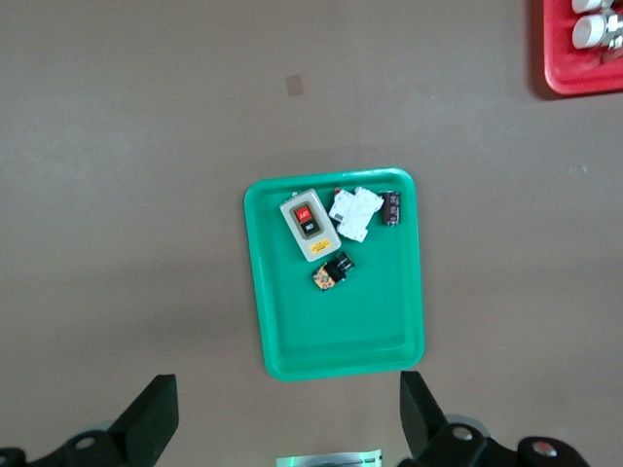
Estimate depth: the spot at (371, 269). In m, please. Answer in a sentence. As far as I can tell, the spot at (371, 269) is 0.622m from the camera.
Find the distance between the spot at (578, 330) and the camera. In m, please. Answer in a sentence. In camera coordinates, the spot at (578, 330) has a depth of 0.651m.
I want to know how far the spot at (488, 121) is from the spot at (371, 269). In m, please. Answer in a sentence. The vector from the spot at (488, 121) to the spot at (371, 269) has a length of 0.298m.
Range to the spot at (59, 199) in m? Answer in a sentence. In camera coordinates, the spot at (59, 199) has a depth of 0.594m.
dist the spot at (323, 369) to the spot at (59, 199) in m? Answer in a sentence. The real-world distance between the spot at (323, 369) and the spot at (59, 199) is approximately 0.505m.
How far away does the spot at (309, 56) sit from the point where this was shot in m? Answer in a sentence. The distance between the camera and the spot at (309, 56) comes out to 0.569m.
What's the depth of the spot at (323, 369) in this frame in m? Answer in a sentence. Measured from the camera, the spot at (323, 369) is 0.626m away.
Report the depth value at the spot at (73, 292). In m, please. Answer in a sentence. The spot at (73, 292) has a depth from the camera of 0.619m.
